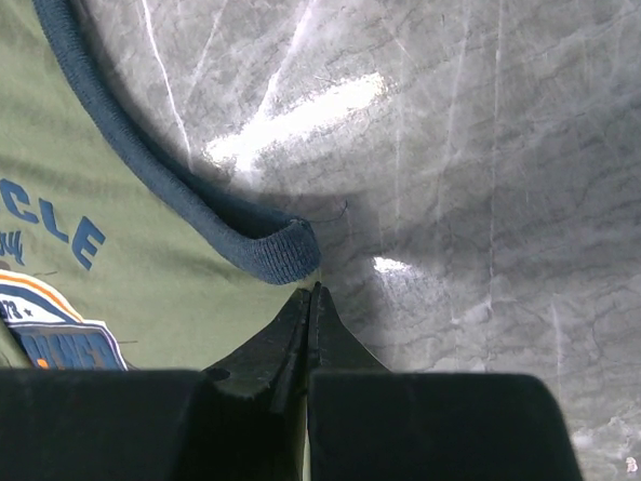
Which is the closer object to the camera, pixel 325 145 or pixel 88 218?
pixel 325 145

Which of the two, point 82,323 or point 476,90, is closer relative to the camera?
point 476,90

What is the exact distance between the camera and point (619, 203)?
126mm

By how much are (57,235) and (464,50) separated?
0.209 meters

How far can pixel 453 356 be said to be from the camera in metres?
0.168

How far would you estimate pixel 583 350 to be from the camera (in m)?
0.148

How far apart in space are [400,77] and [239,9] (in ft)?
0.201

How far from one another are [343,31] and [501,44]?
0.049 metres

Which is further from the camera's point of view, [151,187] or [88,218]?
[88,218]

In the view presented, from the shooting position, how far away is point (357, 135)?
14.8cm

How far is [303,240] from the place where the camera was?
0.514 feet

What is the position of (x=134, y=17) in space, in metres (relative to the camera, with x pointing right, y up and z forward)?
(-0.071, 0.085, 0.162)

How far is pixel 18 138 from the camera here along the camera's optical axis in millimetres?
204

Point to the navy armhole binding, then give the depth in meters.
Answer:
(276,251), 0.156 meters

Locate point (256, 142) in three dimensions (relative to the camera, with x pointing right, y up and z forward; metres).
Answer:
(-0.024, 0.038, 0.164)

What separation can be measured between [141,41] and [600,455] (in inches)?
9.49

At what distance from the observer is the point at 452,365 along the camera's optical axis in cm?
17.1

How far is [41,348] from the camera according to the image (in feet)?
0.879
